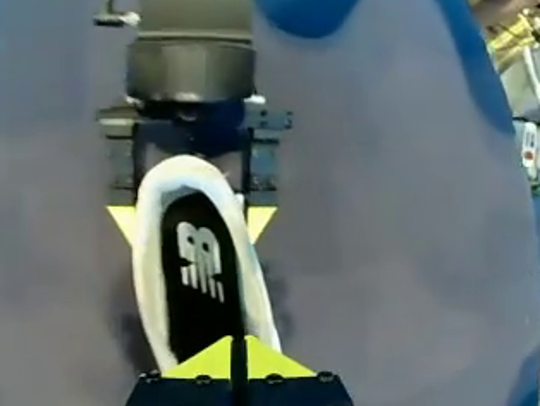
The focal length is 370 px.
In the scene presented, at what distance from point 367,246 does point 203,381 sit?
25.7 centimetres

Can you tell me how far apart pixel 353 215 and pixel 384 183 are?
47 millimetres

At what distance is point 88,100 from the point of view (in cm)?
30.0

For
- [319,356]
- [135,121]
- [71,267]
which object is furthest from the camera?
[319,356]

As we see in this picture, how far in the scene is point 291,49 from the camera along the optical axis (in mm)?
347

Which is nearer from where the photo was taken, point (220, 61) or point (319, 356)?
point (220, 61)

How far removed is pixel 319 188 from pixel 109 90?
21.5cm

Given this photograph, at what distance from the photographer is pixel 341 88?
34.8 centimetres

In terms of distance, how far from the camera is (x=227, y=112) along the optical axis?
221mm

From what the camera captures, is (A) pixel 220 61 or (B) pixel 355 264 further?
(B) pixel 355 264

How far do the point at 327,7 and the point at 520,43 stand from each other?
1.863m

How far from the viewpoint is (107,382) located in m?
0.259

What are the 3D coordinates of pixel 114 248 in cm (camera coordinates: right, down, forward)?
(-12.9, 3.8, 28.2)

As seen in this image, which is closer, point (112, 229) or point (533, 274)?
point (112, 229)

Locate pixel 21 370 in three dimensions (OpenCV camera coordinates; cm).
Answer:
(-21.8, 15.2, 24.3)

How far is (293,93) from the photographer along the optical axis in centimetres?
33.7

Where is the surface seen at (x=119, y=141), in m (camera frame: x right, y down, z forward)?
(-0.103, -0.042, 0.234)

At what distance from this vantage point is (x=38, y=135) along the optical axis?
0.285 meters

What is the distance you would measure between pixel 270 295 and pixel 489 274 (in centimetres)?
24.6

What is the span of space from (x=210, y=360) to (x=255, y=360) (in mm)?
13

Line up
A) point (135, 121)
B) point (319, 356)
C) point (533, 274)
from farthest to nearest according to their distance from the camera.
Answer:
point (533, 274), point (319, 356), point (135, 121)

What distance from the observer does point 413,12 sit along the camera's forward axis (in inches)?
15.42

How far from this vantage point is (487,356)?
0.328 m
